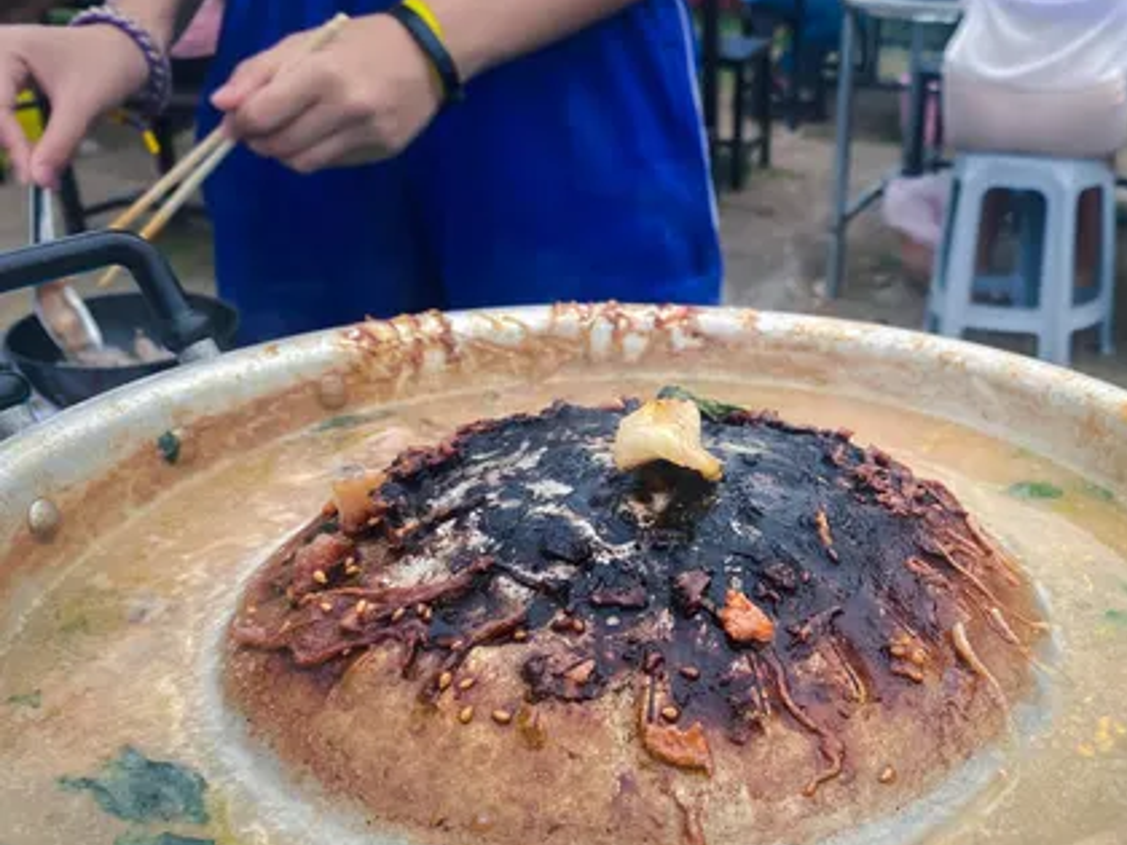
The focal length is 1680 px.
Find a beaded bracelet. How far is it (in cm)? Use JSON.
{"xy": [146, 46], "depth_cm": 96.3}
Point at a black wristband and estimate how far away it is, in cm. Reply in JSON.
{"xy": [430, 49], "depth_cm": 86.6}
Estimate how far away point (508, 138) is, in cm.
100.6
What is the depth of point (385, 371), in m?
0.905
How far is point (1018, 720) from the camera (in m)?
0.711
